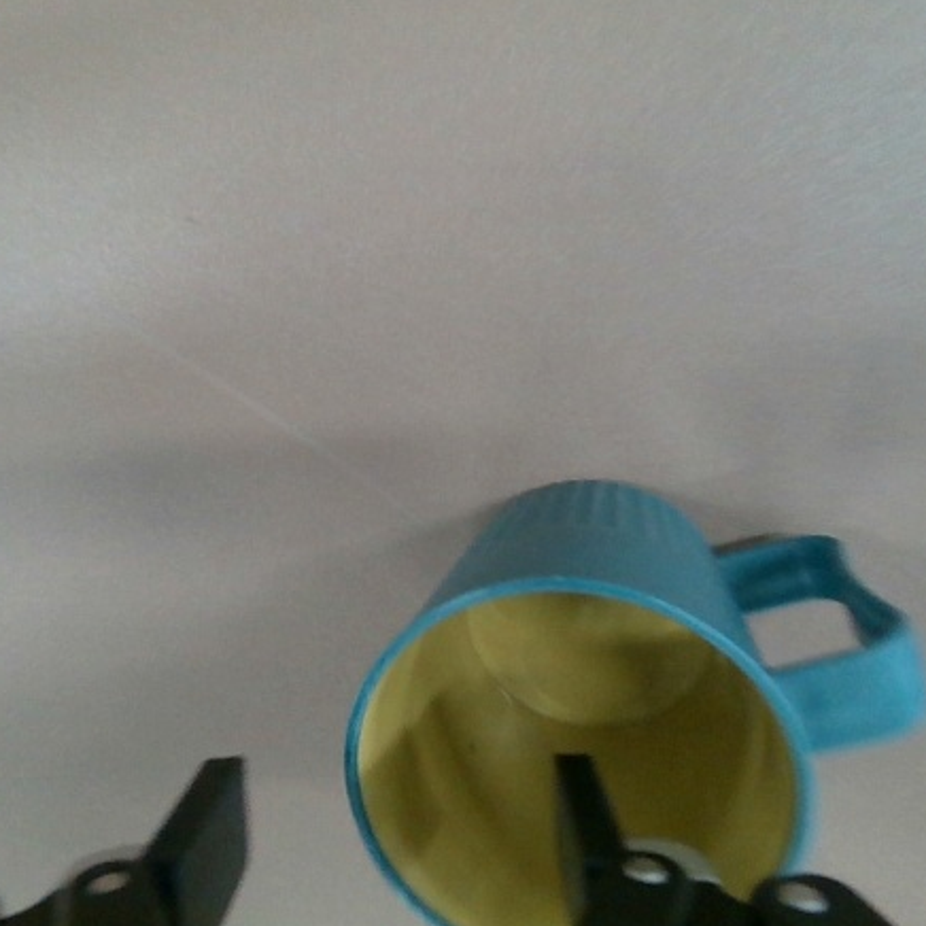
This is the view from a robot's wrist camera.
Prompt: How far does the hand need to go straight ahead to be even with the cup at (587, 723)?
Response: Around 2.6 in forward.

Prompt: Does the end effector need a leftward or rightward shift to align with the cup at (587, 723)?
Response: I'm going with right.

